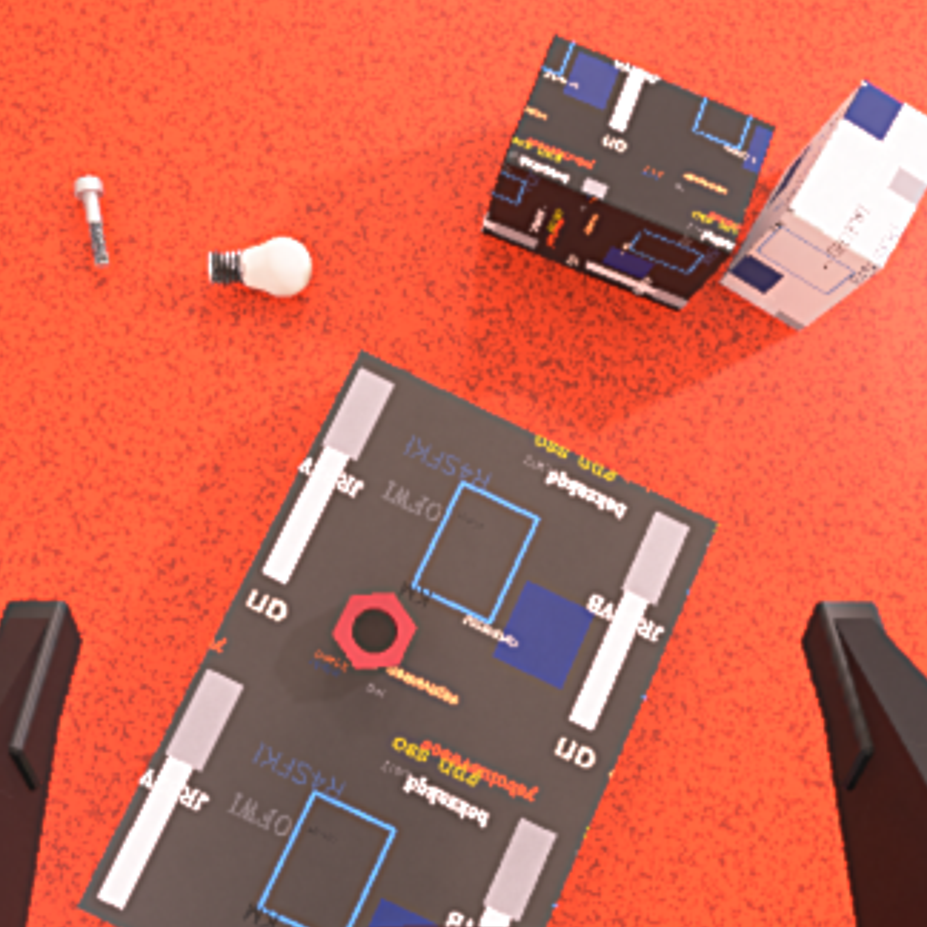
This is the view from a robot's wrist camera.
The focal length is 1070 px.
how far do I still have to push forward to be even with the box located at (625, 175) Approximately 27.5 centimetres.
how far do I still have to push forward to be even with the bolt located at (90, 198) Approximately 30.3 centimetres.
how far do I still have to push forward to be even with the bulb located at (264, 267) Approximately 27.4 centimetres.
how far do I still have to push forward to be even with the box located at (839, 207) Approximately 26.4 centimetres.
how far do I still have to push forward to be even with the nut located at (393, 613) Approximately 14.9 centimetres.
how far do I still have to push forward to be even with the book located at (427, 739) Approximately 12.1 centimetres.
